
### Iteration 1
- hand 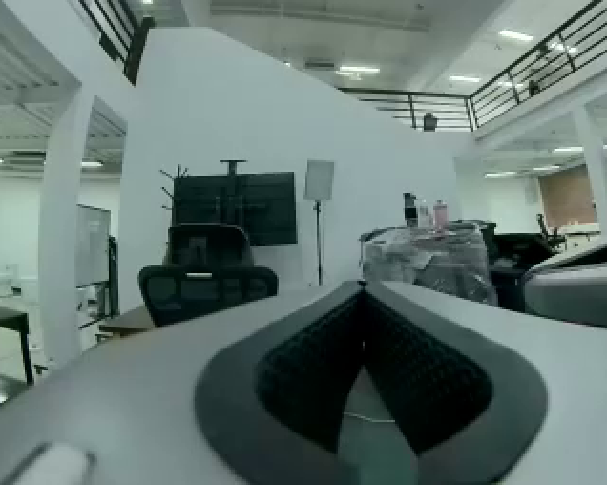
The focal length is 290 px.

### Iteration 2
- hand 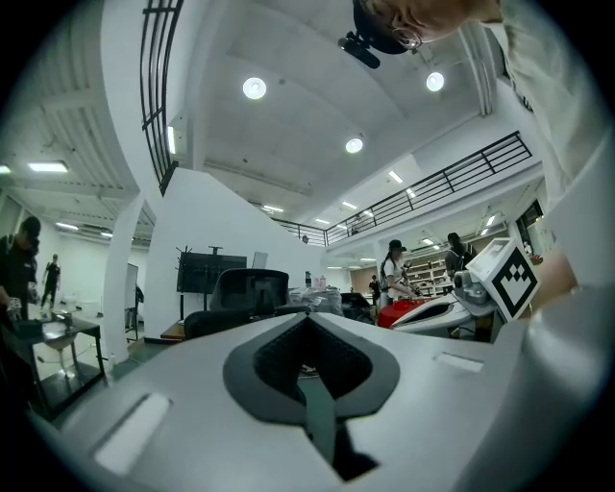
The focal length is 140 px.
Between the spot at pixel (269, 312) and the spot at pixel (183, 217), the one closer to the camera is the spot at pixel (269, 312).
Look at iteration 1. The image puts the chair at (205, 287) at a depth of 108 cm.
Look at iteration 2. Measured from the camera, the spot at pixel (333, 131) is 440 cm away.
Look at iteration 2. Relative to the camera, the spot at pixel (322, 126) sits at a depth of 424 cm.
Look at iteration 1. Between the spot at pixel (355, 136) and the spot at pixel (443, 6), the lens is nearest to the spot at pixel (355, 136).
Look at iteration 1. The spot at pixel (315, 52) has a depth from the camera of 670 cm.
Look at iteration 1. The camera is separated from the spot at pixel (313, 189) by 270 cm.
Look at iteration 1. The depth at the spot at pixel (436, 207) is 170 cm.
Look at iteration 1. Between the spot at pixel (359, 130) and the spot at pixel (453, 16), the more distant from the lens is the spot at pixel (453, 16).
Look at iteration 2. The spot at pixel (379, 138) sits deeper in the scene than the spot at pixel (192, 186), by 170 cm.
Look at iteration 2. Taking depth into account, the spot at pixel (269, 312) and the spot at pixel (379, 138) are 612 cm apart.
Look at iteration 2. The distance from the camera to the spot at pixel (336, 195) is 653 cm.
